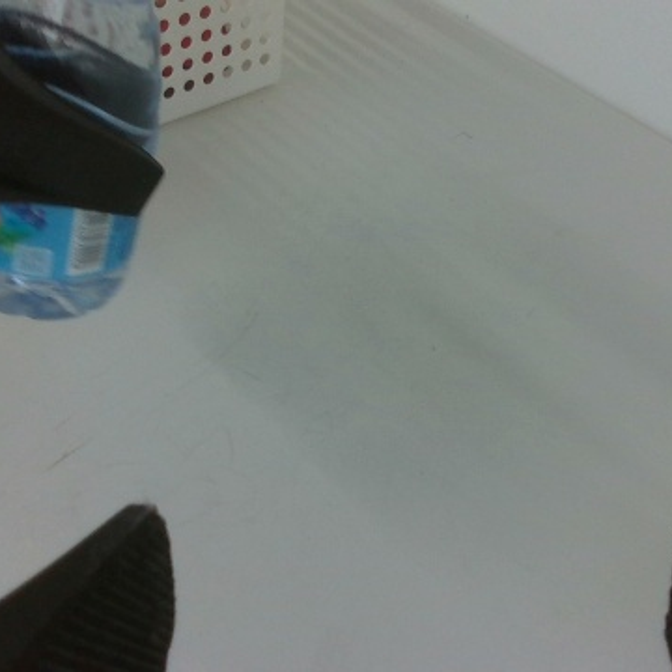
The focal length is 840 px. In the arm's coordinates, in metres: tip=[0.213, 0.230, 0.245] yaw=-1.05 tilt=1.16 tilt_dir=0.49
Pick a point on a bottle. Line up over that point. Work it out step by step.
Bottle: pixel (40, 254)
Spot straight below the gripper: below the image
Offset right in the image ≈ -0.112 m
Offset up in the image ≈ 0.152 m
Image right, in the arm's axes = (cos(yaw), sin(yaw)) = (cos(-1.05), sin(-1.05)) = (0.498, -0.867)
Image up, in the arm's axes = (-sin(yaw), cos(yaw)) = (0.867, 0.498)
Move = offset right × image right + offset up × image up = -0.112 × (0.498, -0.867) + 0.152 × (0.867, 0.498) = (0.076, 0.173) m
Target = tip + move = (0.213, 0.230) + (0.076, 0.173) = (0.289, 0.403) m
Distance to move = √(0.076² + 0.173²) = 0.189 m
Lined up before the move (within 0.02 m)? 0.189 ≥ 0.02, so no
